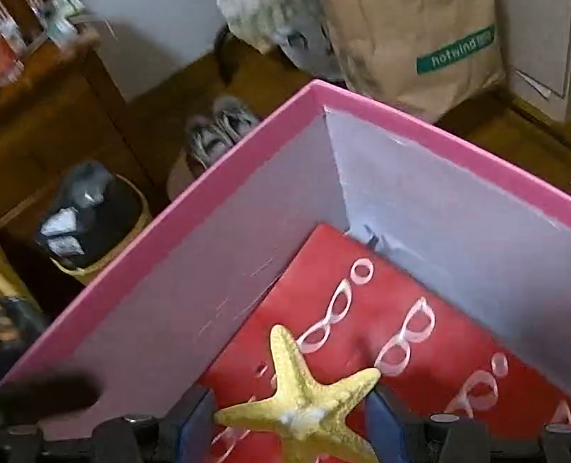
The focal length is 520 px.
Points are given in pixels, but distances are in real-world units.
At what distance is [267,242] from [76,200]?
76.2cm

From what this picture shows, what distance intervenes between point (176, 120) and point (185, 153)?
11.39 inches

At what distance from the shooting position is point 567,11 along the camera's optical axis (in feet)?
2.986

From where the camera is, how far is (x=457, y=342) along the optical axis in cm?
19.3

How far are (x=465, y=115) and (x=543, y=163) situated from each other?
0.219 meters

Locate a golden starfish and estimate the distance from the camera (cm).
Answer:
(302,414), 12.8 cm

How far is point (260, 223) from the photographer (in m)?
0.209

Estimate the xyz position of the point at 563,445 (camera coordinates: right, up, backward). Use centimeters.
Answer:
(4.9, -3.6, -7.7)

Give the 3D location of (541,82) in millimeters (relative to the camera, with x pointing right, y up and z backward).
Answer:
(598, 364, -1107)

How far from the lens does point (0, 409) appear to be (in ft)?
0.383

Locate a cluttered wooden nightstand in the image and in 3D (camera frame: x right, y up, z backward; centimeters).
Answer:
[12,121], at (-50.5, 21.5, -87.6)

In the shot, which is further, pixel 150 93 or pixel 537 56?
pixel 150 93

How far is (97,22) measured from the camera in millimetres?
865

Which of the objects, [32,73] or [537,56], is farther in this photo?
[537,56]

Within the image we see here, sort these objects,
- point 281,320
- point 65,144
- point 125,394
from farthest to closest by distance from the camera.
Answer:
point 65,144, point 281,320, point 125,394

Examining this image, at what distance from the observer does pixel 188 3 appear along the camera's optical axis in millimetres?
1371

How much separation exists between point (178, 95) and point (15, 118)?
2.190 ft

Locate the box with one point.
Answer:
(561, 201)

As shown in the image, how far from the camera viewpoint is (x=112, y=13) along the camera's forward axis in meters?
1.256

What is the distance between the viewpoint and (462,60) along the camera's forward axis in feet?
3.029
